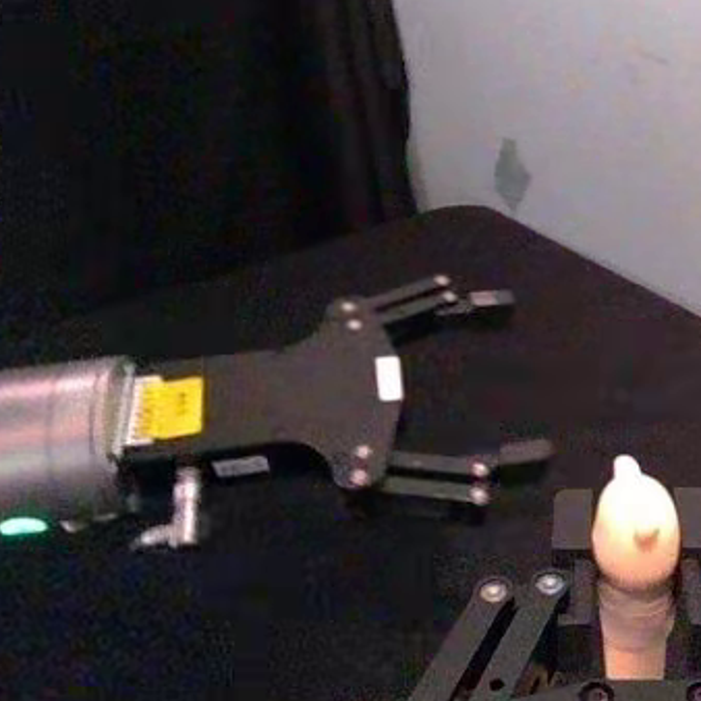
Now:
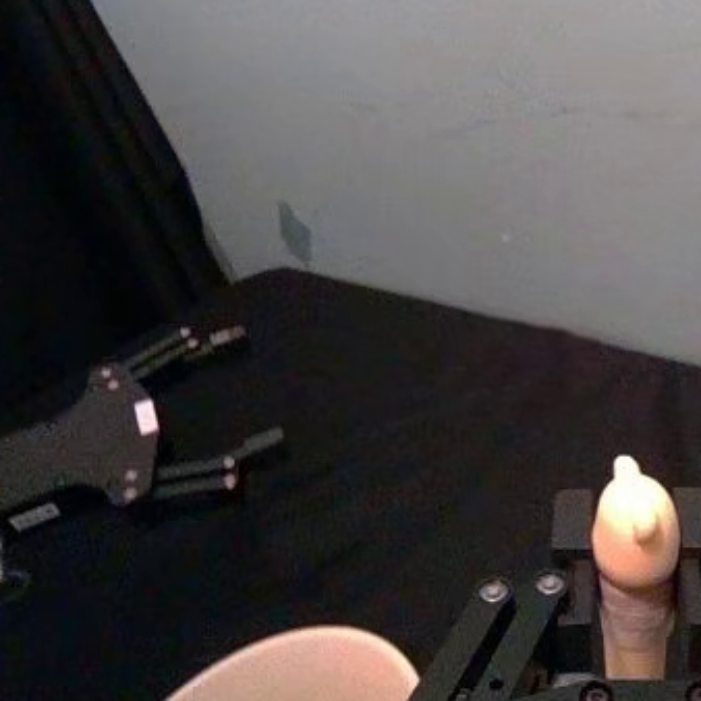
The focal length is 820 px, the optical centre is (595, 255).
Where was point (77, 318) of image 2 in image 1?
[270, 209]
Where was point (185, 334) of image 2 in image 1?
[441, 283]
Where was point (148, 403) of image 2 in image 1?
[393, 361]
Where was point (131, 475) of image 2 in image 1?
[363, 452]
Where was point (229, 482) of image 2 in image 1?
[476, 494]
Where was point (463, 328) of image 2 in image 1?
[696, 337]
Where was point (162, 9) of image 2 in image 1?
out of view
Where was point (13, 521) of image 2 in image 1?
[217, 466]
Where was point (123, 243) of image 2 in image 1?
[331, 144]
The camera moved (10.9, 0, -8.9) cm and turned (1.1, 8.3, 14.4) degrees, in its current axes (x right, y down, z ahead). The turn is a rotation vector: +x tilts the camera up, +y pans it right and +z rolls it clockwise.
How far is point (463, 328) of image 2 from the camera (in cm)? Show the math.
In image 1: (696, 337)
Lens distortion: small
Without the rotation = (696, 337) rotated by (-1.1, -8.3, -14.4) degrees = (597, 339)
Disparity in x = 597 - 463 = 134 px
Pixels from centre = 597 - 595 = 2 px
Depth = (focal length * move right - pixels from centre * move ahead) / disparity = (820 * 10.9 - 2 * (-8.9)) / 134 = (8938 - (-17.8)) / 134 = 8955.8 / 134 = 66.8 cm
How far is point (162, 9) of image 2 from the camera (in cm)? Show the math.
In image 1: out of view, so can't triangulate
Depth ≈ 78.3 cm
